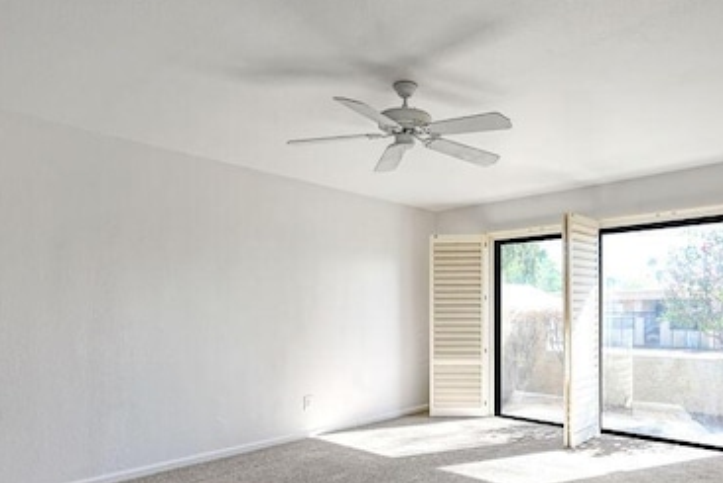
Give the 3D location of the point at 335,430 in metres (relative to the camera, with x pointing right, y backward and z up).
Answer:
(-0.24, -5.23, -1.91)

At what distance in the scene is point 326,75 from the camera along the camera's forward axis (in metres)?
3.00

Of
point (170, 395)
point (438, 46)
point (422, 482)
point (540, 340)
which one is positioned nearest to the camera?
point (438, 46)

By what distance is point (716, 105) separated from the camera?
313 cm

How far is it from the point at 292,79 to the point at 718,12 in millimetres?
2043

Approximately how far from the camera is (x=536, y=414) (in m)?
5.44

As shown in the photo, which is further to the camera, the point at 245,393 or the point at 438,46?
the point at 245,393

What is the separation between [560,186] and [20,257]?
4463 mm

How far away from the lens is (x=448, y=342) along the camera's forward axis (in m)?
5.93

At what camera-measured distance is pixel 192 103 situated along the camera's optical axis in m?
3.52

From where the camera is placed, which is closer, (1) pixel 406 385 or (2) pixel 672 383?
(2) pixel 672 383

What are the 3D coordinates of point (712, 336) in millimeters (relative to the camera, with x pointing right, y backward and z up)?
(3002, -4146, -799)

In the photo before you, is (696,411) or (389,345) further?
(389,345)

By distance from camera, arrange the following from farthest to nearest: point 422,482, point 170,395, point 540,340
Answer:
point 540,340, point 170,395, point 422,482

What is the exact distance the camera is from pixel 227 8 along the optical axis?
8.08ft

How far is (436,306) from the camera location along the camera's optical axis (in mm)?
6045

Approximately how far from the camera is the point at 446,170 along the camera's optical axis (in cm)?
475

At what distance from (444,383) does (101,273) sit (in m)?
3.58

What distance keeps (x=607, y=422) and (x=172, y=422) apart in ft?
12.8

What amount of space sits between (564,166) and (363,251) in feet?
7.46

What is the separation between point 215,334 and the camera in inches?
180

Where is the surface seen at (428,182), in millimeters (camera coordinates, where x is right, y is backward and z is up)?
(673, -5203, 543)

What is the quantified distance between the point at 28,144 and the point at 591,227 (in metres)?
4.45
